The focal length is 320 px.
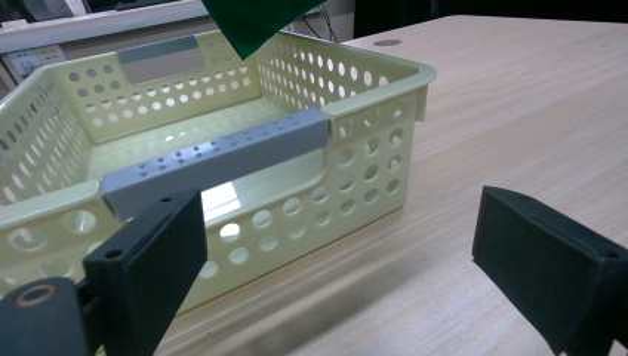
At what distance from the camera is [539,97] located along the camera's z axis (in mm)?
303

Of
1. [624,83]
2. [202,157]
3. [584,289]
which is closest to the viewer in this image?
[584,289]

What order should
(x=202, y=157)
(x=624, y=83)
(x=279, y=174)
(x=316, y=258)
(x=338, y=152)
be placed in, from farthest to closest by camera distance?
(x=624, y=83), (x=279, y=174), (x=316, y=258), (x=338, y=152), (x=202, y=157)

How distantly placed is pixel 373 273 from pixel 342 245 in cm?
2.5

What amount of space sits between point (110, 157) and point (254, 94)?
6.72 inches

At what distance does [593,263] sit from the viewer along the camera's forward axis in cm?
6.0

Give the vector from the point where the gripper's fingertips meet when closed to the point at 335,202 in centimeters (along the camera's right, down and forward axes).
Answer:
(0.2, 0.5, 4.9)

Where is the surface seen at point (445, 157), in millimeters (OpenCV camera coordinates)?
(97, -15, 237)

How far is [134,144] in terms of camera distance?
1.061ft

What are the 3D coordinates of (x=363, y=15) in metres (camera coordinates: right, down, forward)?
(0.245, -0.791, 1.557)

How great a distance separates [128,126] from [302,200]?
0.280 m

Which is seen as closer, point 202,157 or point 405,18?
point 202,157

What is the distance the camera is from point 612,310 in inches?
2.41

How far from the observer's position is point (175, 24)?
4.702 feet

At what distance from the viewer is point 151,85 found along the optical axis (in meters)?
0.341

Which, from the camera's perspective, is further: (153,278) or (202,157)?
(202,157)

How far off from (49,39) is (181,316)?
1.580 metres

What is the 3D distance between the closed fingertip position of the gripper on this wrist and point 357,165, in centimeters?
4.8

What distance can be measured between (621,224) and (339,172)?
5.91 inches

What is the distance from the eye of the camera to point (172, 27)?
1436 mm

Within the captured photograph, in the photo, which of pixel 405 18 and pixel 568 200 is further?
pixel 405 18

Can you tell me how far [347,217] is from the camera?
174 mm

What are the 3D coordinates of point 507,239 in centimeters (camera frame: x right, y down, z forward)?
(5.1, 1.6, 8.4)

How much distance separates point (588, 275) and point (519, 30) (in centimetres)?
60.1

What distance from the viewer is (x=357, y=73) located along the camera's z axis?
0.663ft

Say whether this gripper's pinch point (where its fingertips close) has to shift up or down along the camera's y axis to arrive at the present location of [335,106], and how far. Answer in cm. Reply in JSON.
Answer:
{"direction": "up", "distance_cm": 3.6}

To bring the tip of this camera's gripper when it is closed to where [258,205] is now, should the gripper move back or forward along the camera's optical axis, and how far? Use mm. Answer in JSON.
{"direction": "forward", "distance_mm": 26}
